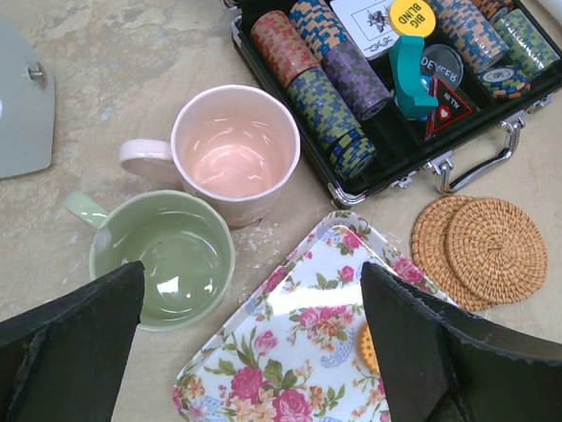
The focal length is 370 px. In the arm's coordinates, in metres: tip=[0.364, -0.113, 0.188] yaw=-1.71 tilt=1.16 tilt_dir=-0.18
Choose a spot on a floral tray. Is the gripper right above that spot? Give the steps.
Floral tray: pixel (281, 372)
Where the gripper would land: (239, 301)
Offset right in the image ≈ 0.035 m
Offset up in the image ≈ -0.056 m
Image right, in the arm's axes = (cos(yaw), sin(yaw)) = (cos(-1.71), sin(-1.71)) = (-0.139, -0.990)
Image up, in the arm's axes = (-sin(yaw), cos(yaw)) = (0.990, -0.139)
Move = offset right * image right + offset up * image up = 0.035 * (-0.139, -0.990) + (-0.056) * (0.990, -0.139) = (-0.060, -0.027) m
Goal = tip + move = (0.364, -0.113) + (-0.060, -0.027) = (0.304, -0.140) m
Distance to move = sqrt((-0.060)^2 + (-0.027)^2) = 0.066 m
Lined up (within 0.02 m)? 0.066 >= 0.02, so no
